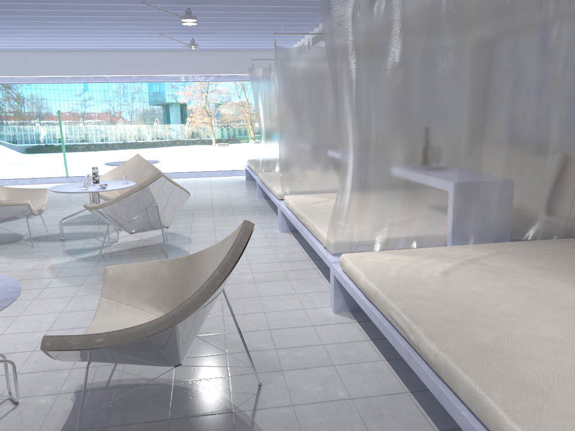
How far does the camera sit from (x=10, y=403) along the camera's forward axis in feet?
6.99

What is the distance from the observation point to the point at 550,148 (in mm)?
3128

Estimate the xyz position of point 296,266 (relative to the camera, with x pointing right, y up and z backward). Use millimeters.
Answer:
(70, -407, -3987)

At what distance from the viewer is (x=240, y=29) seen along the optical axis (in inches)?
296

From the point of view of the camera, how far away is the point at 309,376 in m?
2.30

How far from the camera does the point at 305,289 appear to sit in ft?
11.3

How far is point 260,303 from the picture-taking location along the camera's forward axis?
320 centimetres

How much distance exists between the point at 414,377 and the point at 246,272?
1852mm

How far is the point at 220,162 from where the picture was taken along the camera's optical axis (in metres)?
11.7

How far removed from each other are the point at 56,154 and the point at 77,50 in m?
2.86

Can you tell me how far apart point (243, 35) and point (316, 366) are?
273 inches

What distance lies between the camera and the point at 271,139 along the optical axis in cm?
724

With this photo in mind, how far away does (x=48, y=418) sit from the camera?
202 centimetres

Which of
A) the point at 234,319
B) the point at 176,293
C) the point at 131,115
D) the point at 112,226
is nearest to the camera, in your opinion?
the point at 234,319

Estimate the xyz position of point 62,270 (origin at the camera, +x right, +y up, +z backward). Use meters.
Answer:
(-1.81, -0.45, -4.01)

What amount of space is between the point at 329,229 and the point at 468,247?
0.82 m

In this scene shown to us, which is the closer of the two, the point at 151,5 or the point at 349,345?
the point at 349,345

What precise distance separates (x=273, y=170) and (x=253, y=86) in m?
1.24

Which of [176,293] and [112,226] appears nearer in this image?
[176,293]

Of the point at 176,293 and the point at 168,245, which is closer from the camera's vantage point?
the point at 176,293

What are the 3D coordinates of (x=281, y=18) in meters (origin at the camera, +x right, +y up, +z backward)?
(-0.09, 2.61, -6.59)

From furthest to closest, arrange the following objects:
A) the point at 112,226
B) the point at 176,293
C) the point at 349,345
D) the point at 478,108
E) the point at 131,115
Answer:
the point at 131,115
the point at 112,226
the point at 478,108
the point at 349,345
the point at 176,293

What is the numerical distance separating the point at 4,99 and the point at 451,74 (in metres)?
10.6
